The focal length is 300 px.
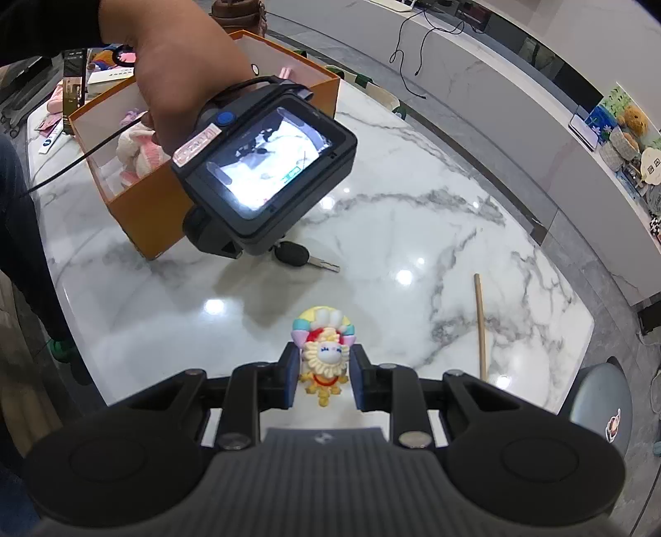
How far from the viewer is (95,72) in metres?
0.387

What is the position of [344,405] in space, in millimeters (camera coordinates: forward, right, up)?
(305, 23, -124)

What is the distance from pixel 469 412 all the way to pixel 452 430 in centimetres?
1.1

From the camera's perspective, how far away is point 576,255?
952 mm

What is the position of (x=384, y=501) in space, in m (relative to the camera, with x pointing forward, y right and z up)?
(0.041, 0.010, -0.035)

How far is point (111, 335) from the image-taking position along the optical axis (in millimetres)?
309

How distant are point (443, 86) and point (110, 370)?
5.048ft

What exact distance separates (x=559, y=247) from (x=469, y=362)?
3.275 ft

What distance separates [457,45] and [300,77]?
1.091 metres

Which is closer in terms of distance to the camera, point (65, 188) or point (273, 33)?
point (65, 188)

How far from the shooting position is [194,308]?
1.083ft

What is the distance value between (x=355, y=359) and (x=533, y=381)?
35.1 centimetres

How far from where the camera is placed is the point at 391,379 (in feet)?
0.306

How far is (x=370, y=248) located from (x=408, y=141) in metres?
0.226

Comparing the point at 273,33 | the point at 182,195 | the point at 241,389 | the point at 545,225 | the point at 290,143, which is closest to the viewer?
the point at 241,389

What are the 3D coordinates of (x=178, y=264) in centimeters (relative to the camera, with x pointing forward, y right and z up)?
(34.8, -17.3, 2.4)

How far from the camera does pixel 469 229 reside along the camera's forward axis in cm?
40.6

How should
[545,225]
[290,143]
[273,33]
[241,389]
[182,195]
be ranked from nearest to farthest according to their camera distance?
[241,389]
[290,143]
[182,195]
[545,225]
[273,33]

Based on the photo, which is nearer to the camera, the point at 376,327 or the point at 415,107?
the point at 376,327

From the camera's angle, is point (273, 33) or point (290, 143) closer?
point (290, 143)

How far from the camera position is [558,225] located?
3.267 feet

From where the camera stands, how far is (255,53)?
0.392 m

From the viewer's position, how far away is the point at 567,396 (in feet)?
1.078
